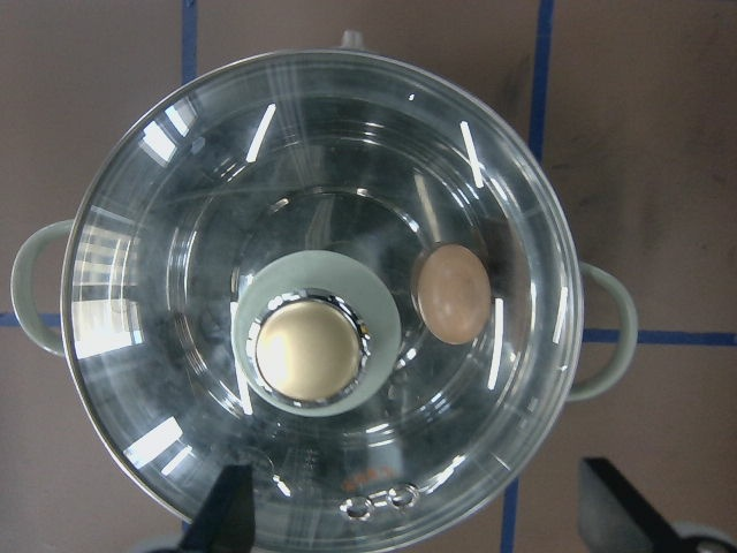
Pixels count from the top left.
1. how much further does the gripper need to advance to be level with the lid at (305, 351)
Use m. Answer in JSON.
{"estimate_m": 0.024}
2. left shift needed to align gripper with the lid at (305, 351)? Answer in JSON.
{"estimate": true}
